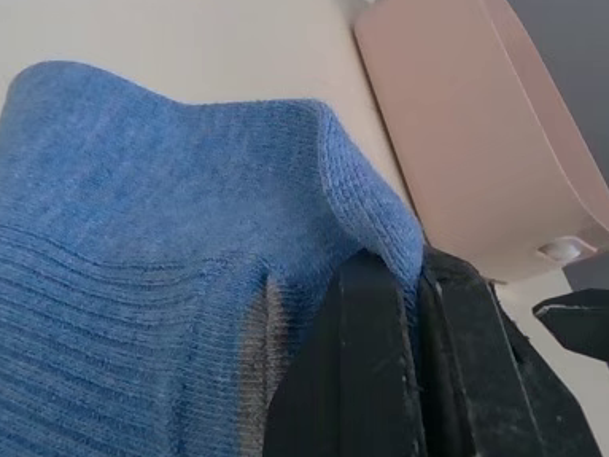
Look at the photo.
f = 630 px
**Question:** What's the depth to the spot at pixel column 129, row 145?
**Answer:** 14.1 centimetres or so.

**Question:** Need depth of the spot at pixel column 13, row 408 from the camera.
**Answer:** About 10.8 centimetres.

**Question:** Does the spot at pixel column 34, row 155 appear closer to the camera than the spot at pixel column 488, row 440 in this picture? True or false?
**Answer:** false

**Question:** From this vantage point, how far off is the spot at pixel column 180, row 258?
**Answer:** That's 11.4 centimetres.

**Question:** Please tell me the depth of the spot at pixel column 69, row 405 as seen from the camera.
**Answer:** Close to 10.6 centimetres.

**Question:** For this image, determine the depth of the spot at pixel column 245, row 389.
**Answer:** Looks like 9.4 centimetres.

**Question:** How far is the spot at pixel column 129, row 145 located from the spot at pixel column 69, row 405?
**Answer:** approx 5.9 centimetres

